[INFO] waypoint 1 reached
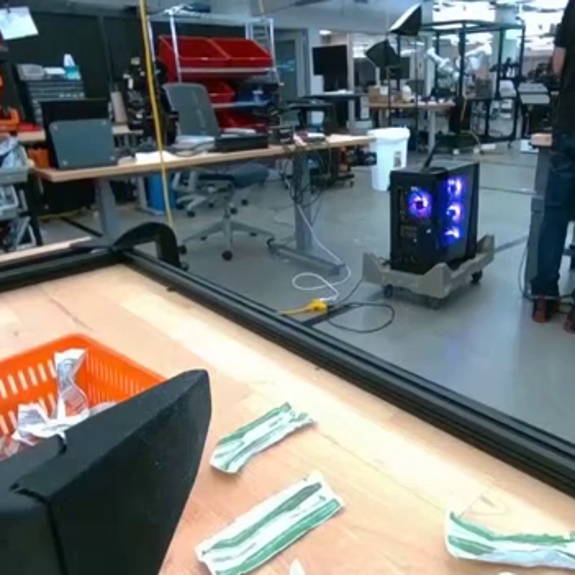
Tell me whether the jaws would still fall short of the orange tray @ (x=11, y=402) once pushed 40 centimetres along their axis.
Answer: no
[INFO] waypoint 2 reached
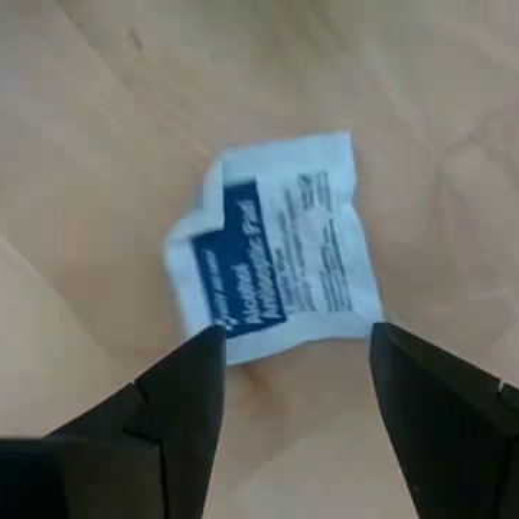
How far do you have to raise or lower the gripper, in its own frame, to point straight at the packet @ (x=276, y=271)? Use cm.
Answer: 1.3 centimetres up
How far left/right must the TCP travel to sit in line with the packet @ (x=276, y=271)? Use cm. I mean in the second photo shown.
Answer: 0.4 centimetres to the left
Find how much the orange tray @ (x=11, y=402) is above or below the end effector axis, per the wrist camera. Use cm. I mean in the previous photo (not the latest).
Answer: 14.7 centimetres down
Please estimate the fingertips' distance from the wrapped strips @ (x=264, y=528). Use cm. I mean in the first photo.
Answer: 24.0 centimetres
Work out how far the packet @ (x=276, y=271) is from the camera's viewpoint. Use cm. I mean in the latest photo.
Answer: 11.6 centimetres
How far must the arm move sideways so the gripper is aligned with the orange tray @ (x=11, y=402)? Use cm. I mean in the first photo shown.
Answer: 24.7 centimetres to the left
